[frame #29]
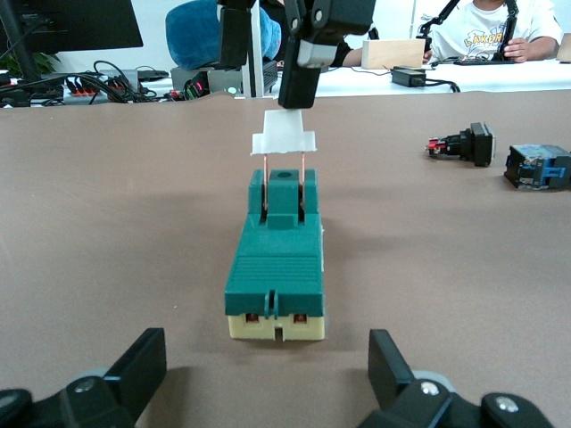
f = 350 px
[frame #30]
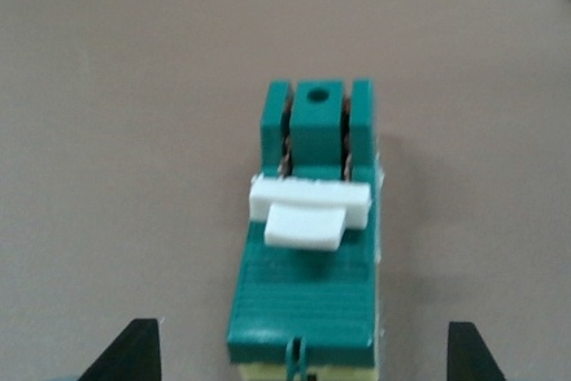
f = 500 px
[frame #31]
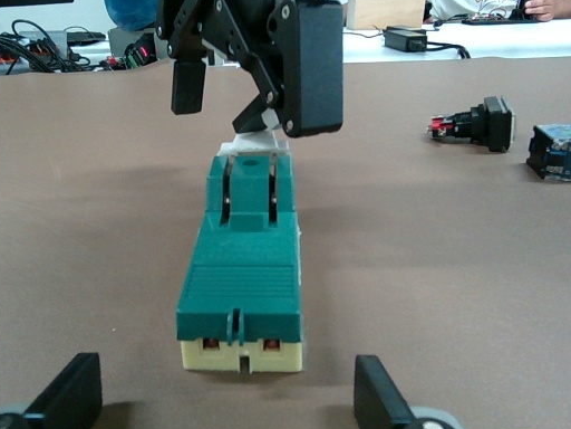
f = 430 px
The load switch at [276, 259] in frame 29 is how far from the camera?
167mm
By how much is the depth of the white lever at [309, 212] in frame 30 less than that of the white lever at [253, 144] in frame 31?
81mm
